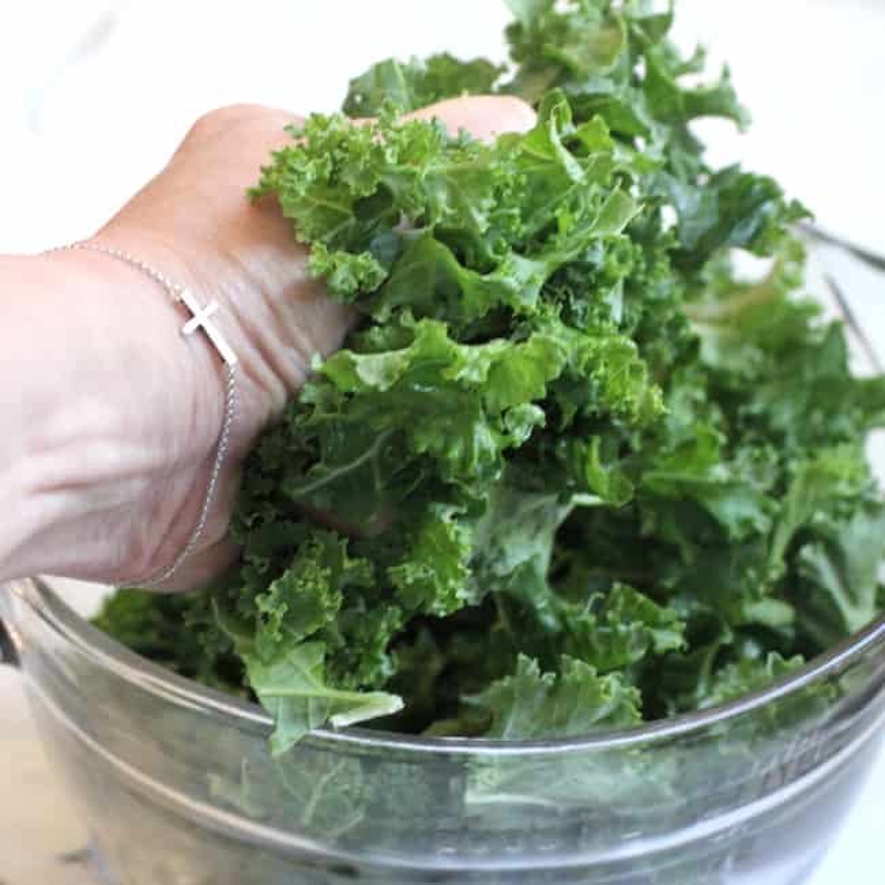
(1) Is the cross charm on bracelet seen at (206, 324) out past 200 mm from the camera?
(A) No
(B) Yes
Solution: B
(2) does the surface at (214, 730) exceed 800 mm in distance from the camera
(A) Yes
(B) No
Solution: B
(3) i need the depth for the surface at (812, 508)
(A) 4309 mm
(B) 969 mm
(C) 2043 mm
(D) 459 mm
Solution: D
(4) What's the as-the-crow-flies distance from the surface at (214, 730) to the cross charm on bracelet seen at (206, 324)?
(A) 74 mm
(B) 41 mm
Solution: A
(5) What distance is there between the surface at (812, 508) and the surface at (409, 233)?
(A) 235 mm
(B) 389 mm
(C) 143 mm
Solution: C
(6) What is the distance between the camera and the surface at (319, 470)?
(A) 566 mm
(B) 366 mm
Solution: B
